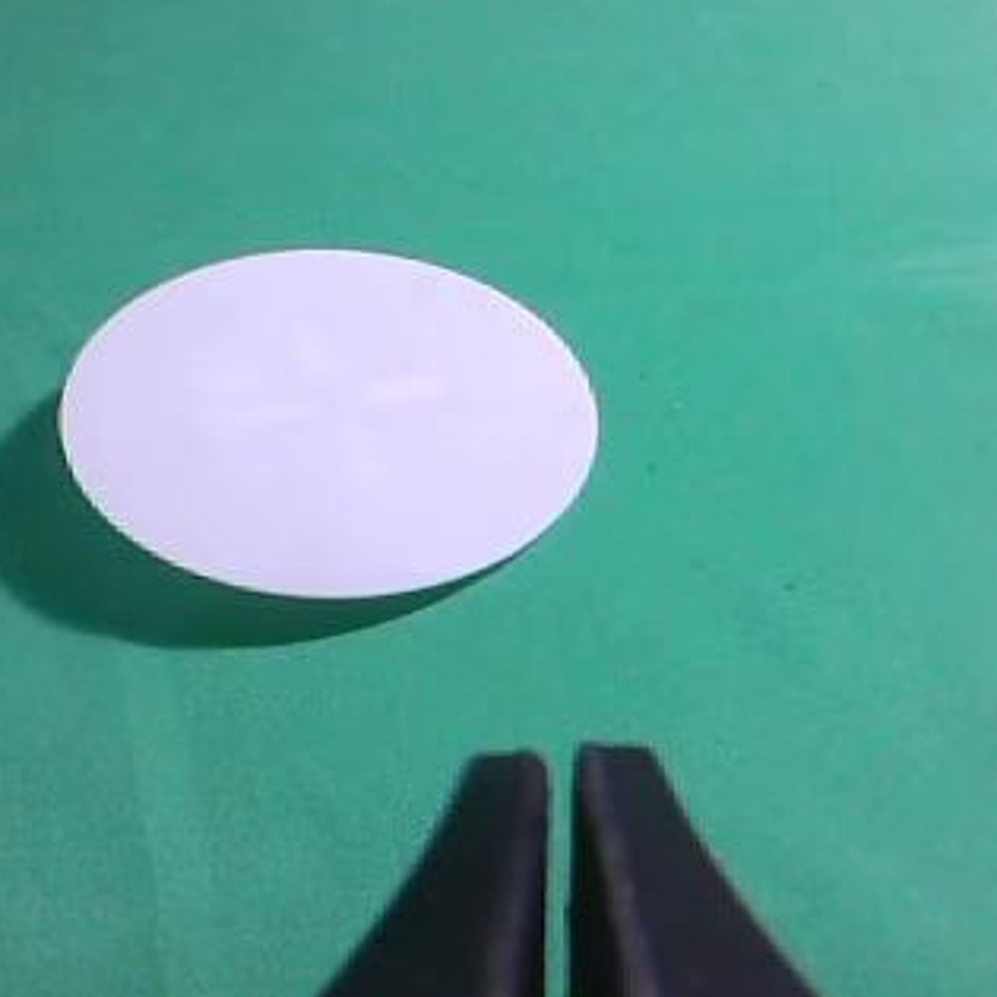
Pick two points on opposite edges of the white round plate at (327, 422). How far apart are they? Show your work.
Real size ≈ 11.6 cm
Opposite edges: (58, 424), (596, 424)
Apparent size = 596 - 58 = 538 px
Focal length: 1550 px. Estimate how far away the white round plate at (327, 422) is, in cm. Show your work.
Depth = focal length × real size / apparent size = 1550 × 11.6 / 538 = 33.4 cm
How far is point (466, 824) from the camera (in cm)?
10.3
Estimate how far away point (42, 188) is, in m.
0.44
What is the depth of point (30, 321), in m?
0.39
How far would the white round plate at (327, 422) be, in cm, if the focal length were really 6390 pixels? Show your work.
Depth = focal length × real size / apparent size = 6390 × 11.6 / 538 = 137.8 cm
